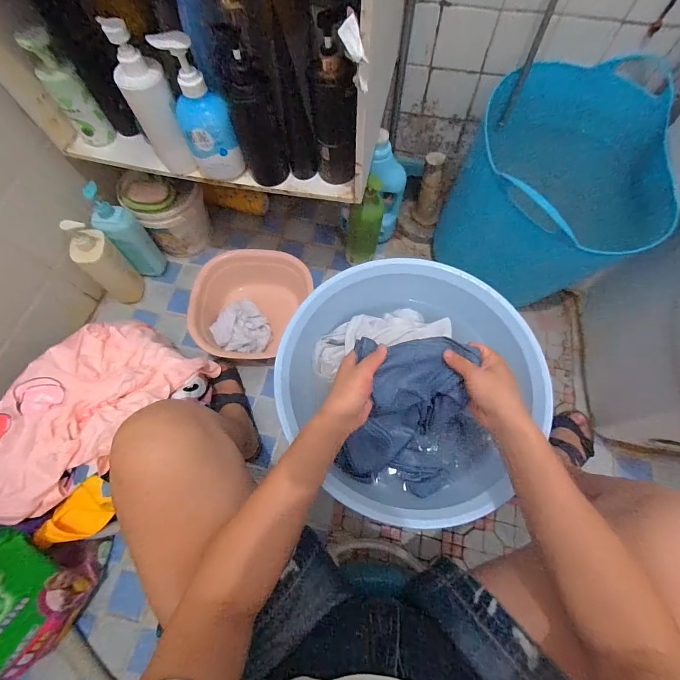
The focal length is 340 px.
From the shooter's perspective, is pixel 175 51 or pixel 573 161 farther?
pixel 573 161

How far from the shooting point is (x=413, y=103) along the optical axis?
33.35 inches

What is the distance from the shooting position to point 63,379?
63.7 cm

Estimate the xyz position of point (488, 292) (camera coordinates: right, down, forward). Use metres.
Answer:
(0.240, -0.077, 0.546)

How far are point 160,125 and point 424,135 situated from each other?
2.238ft

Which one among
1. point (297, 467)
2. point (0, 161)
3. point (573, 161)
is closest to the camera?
point (297, 467)

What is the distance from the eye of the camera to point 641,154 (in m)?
0.689

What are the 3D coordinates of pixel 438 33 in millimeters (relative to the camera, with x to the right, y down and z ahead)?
(210, -650, 717)

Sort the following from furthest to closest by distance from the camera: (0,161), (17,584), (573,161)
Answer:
(573,161) > (0,161) > (17,584)

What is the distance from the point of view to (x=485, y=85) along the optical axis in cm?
76.7

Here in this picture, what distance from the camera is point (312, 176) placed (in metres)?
0.600

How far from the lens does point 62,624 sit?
578 millimetres

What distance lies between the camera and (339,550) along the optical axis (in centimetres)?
61.8

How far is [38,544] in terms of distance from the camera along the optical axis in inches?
21.25

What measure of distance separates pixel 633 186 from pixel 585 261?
0.166 meters

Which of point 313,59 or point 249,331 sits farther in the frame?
point 249,331

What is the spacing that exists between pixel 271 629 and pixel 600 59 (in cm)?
108.7

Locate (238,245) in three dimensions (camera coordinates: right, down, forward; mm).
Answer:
(-304, -281, 1010)

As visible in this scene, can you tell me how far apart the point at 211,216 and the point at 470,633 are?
39.57 inches

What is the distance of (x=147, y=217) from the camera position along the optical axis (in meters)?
0.786

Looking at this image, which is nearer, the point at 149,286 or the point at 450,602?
the point at 450,602

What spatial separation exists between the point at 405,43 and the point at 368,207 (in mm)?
338

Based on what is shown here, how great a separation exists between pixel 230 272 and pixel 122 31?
0.443 meters
